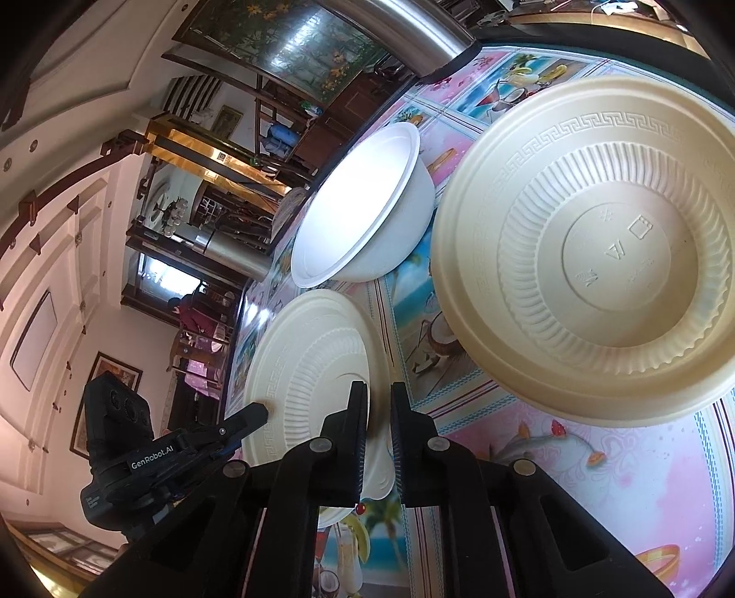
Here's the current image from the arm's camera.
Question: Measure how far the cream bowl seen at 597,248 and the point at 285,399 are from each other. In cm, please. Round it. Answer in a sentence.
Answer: The distance separating the cream bowl seen at 597,248 and the point at 285,399 is roughly 22 cm.

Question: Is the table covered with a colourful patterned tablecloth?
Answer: Yes, it is.

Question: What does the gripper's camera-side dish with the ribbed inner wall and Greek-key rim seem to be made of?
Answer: It seems to be made of molded plastic.

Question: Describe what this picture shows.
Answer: A black gripper holds the edge of a pale dish on a table with a colourful printed cover, beside a white bowl and a large cream dish, with a furnished room behind.

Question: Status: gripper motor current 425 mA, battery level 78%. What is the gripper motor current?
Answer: 425 mA

